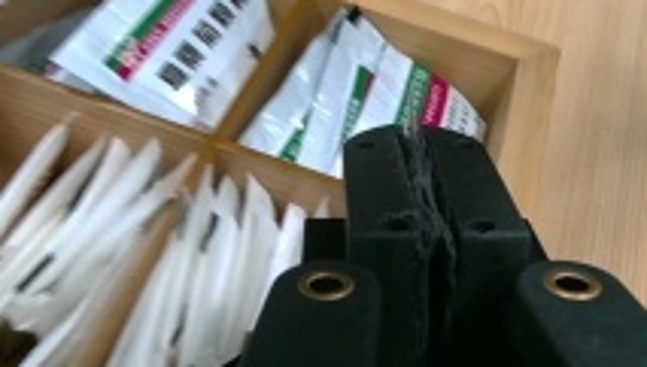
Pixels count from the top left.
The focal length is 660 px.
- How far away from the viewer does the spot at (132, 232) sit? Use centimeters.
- That's 14.7 cm.
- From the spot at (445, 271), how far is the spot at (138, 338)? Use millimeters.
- It comes to 69 mm.
